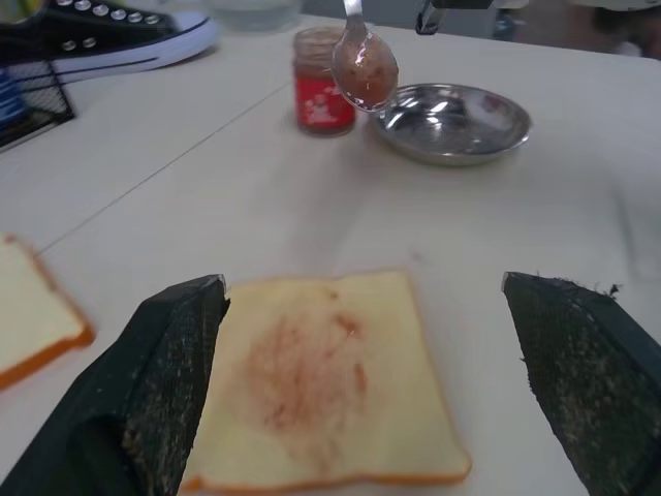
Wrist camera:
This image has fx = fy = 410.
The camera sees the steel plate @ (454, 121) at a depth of 37 cm.
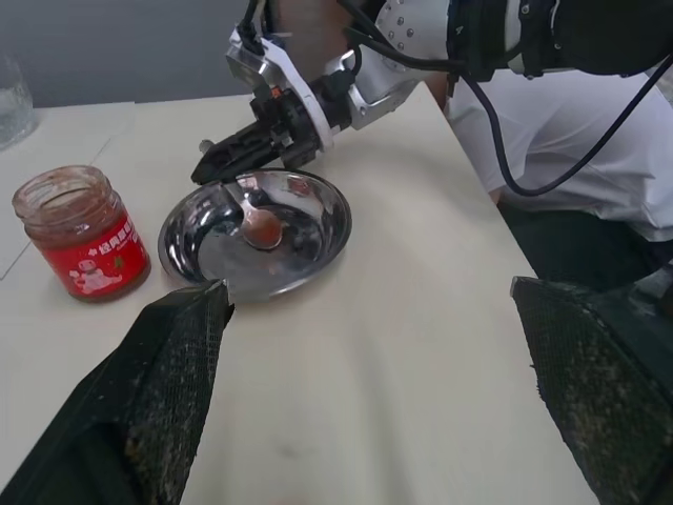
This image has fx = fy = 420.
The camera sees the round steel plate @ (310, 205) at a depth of 33 cm.
